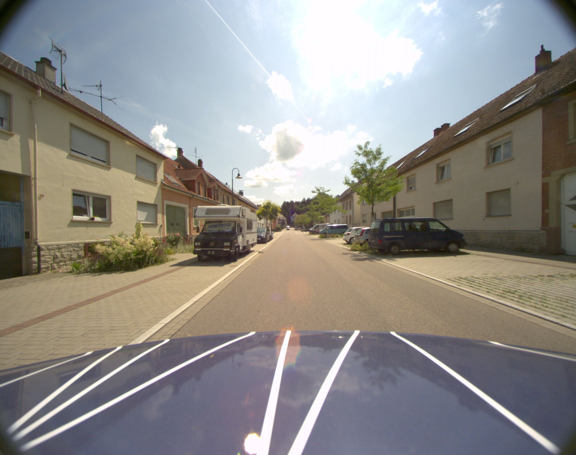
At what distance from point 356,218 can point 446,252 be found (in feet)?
88.8

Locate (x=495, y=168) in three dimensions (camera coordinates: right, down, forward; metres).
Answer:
(12.09, -3.61, 11.88)

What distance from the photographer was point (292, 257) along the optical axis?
1148cm

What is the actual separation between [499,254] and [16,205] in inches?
815

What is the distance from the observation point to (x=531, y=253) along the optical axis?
9.99m

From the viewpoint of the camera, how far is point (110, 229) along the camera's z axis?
34.3 ft

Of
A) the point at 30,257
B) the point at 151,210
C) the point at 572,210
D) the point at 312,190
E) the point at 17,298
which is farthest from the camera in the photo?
the point at 312,190

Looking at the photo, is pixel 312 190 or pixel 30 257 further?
pixel 312 190

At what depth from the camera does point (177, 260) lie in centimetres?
1076

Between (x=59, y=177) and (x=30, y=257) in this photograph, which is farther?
(x=59, y=177)

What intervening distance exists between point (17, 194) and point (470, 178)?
22686mm

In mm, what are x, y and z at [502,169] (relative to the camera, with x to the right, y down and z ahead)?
(12076, -3395, 11434)

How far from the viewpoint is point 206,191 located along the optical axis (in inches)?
856

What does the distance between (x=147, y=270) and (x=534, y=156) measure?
18662 millimetres

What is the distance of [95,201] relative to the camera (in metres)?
11.5

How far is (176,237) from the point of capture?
13.9 m

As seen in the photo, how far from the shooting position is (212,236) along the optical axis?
9.54m

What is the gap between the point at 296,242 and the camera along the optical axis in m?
21.9

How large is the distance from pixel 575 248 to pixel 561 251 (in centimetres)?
41

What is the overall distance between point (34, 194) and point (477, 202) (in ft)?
72.4

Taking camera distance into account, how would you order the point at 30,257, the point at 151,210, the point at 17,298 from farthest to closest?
the point at 151,210 → the point at 30,257 → the point at 17,298

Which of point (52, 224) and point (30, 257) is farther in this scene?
point (52, 224)

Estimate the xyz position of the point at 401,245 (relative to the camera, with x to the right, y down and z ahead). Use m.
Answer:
(5.84, 0.82, 10.55)
